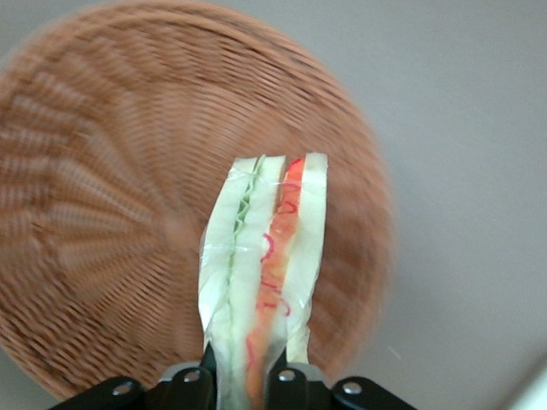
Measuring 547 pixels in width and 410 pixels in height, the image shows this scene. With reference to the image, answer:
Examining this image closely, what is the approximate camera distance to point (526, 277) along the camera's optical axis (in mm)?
298

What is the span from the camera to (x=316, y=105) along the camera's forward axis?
0.246m

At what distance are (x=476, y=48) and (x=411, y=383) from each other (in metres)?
0.266

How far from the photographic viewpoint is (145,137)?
299 mm

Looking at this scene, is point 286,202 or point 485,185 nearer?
point 286,202

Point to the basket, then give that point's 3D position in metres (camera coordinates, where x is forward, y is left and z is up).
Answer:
[87,196], at (0.307, 0.145, 0.007)

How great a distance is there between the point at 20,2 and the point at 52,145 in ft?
0.360

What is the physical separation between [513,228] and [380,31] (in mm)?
178

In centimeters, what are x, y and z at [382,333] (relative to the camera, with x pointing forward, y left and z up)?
(31.4, -9.0, -10.5)

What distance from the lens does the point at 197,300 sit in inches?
12.21

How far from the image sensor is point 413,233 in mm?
301

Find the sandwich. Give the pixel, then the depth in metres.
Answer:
(262,275), 0.142 metres

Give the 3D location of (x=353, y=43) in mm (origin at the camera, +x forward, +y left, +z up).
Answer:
(285, -58, 116)

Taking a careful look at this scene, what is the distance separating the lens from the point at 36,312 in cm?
29.2

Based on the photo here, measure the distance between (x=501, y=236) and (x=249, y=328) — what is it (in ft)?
0.810

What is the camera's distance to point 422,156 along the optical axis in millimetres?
292

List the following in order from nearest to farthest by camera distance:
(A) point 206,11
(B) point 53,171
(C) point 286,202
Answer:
1. (C) point 286,202
2. (A) point 206,11
3. (B) point 53,171

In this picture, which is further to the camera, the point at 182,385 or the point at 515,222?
the point at 515,222

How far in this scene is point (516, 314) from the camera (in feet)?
0.993
